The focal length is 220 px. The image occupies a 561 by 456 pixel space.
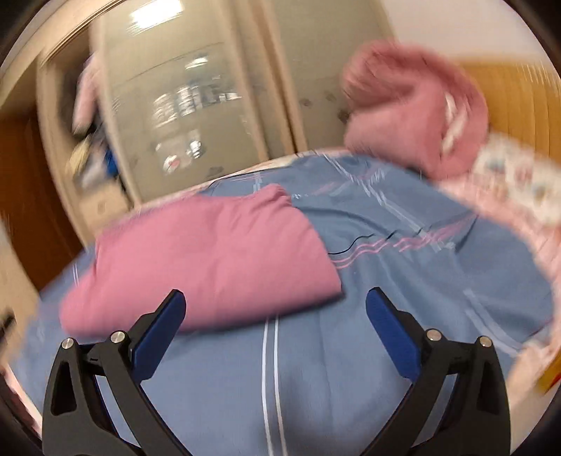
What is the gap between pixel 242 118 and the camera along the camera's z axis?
100.3cm

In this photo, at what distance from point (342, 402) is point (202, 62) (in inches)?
51.25

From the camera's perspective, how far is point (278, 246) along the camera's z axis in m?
0.287

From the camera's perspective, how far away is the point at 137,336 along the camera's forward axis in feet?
0.215

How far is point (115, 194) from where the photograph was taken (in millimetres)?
1071

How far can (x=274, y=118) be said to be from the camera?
3.458 feet

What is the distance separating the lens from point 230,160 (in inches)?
43.09

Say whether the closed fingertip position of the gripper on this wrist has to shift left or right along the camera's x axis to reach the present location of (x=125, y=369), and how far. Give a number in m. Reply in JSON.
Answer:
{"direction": "left", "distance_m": 0.051}

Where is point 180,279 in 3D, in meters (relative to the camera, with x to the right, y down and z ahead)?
(-0.125, 0.065, 0.251)

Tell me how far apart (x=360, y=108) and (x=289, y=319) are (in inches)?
36.22

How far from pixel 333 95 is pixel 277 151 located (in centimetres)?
46.2

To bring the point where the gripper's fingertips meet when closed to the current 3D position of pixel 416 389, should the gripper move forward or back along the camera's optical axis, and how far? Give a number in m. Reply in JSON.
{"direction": "back", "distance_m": 0.089}

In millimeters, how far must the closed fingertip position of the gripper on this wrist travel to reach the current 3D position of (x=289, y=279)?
121

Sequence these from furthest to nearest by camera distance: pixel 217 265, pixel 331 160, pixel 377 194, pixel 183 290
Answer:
pixel 331 160 → pixel 377 194 → pixel 217 265 → pixel 183 290

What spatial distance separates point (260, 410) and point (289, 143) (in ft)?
3.849

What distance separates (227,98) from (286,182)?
0.615 metres

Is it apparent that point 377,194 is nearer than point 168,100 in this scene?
Yes

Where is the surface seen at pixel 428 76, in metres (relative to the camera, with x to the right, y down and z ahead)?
(0.574, -0.579, 0.512)

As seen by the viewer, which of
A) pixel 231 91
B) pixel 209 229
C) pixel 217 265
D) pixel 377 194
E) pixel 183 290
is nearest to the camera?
pixel 183 290

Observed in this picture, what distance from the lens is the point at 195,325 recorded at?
0.239 m

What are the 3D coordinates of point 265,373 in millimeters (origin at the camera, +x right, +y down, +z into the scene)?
(-12, 152, 191)

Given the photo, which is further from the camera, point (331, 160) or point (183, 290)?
point (331, 160)

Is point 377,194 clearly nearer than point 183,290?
No

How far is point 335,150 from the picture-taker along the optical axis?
1.008 m

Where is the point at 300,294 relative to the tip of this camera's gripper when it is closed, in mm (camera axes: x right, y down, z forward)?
(26, 41, 115)

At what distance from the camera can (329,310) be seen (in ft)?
0.810

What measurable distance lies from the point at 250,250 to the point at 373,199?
341mm
